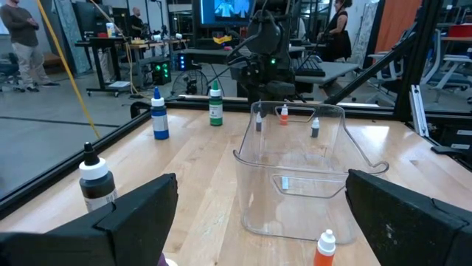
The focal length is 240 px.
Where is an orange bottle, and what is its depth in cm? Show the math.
Position in the image: (327, 242)
Endpoints: (317, 246), (335, 250)
Span in the image = √((335 − 317)² + (250 − 246)²) = 18 px
True span ≈ 1.7 cm
Depth = focal length × true span ÷ span in the image = 240 × 1.7 ÷ 18 = 22.7 cm
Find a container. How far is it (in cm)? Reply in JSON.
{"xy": [289, 198], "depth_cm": 27.6}
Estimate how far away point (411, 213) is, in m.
0.070
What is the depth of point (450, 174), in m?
0.418
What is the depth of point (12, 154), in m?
2.103
